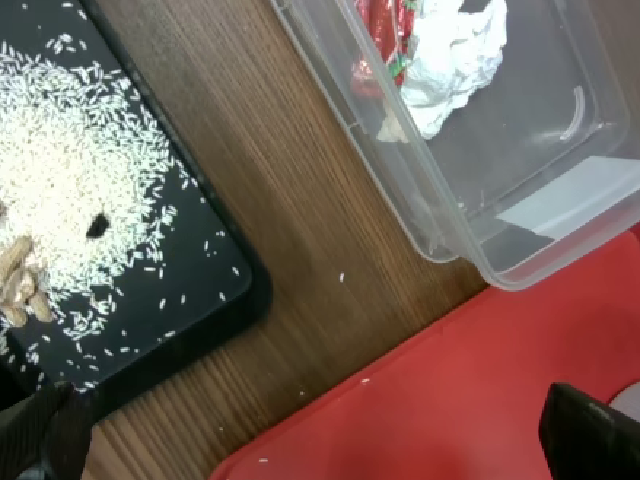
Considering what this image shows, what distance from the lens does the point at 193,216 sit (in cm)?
30.4

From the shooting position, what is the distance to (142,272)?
30.3 centimetres

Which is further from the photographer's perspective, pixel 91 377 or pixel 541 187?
pixel 541 187

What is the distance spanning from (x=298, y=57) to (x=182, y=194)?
114mm

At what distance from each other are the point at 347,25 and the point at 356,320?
0.200 metres

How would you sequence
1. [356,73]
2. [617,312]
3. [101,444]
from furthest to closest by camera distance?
[617,312], [101,444], [356,73]

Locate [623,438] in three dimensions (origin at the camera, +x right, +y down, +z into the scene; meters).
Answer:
(0.046, 0.030, 0.071)

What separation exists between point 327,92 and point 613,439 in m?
0.271

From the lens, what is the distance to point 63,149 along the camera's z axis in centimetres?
28.2

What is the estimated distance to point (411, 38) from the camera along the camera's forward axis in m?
0.280

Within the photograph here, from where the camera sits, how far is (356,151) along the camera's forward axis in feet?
1.050

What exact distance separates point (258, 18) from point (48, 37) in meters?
0.123

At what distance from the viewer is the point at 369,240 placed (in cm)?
33.3

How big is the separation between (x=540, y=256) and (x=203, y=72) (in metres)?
0.223

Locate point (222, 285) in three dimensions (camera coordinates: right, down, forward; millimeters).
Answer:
(-65, 30, 316)

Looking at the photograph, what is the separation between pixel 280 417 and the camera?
13.47 inches

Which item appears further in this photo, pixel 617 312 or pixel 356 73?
pixel 617 312

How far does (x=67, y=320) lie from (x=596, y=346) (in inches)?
15.75

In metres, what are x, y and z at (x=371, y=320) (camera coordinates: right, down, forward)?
(0.037, 0.058, 0.343)

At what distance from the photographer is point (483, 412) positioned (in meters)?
0.375

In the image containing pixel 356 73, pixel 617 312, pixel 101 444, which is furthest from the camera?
pixel 617 312

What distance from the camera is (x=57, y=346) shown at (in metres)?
0.301

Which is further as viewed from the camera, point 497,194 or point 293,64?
point 497,194
